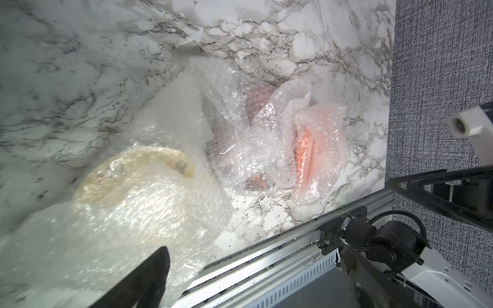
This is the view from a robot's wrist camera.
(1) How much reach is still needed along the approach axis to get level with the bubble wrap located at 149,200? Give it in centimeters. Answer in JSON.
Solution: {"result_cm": 7.1}
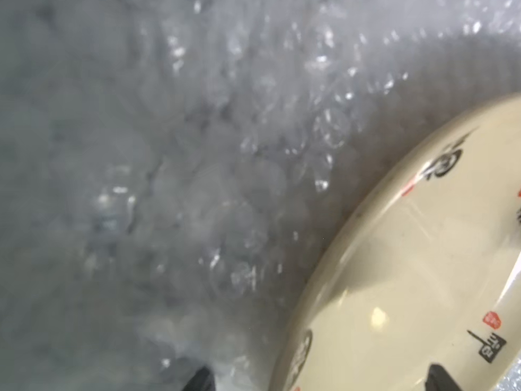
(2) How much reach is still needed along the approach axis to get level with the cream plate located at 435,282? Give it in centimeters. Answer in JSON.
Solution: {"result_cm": 3.9}
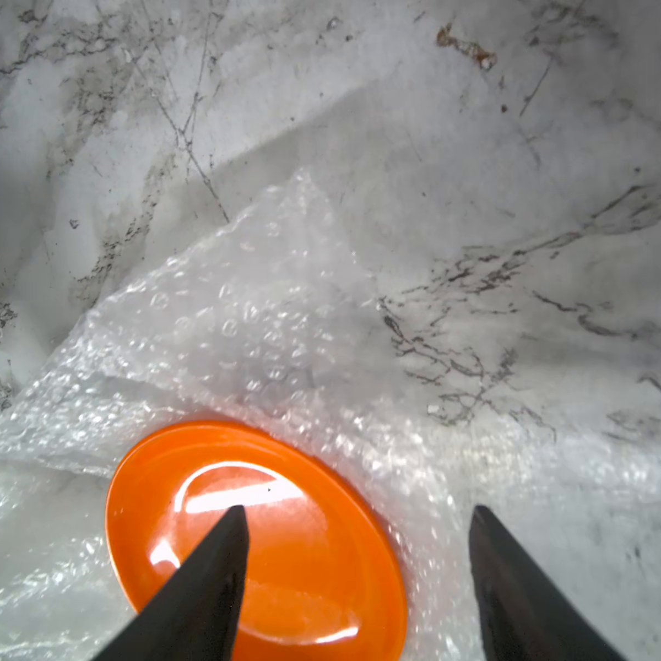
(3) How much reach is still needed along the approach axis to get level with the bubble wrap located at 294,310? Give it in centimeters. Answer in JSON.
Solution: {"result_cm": 7.9}
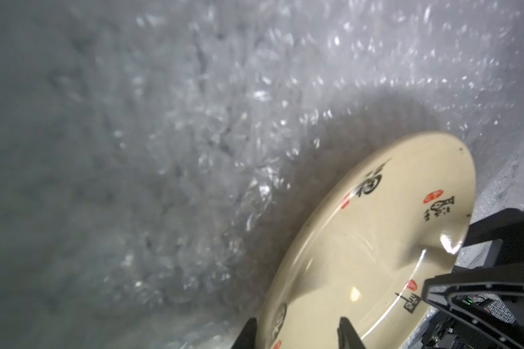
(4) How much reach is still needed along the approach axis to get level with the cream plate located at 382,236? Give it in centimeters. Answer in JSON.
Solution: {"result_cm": 3.9}
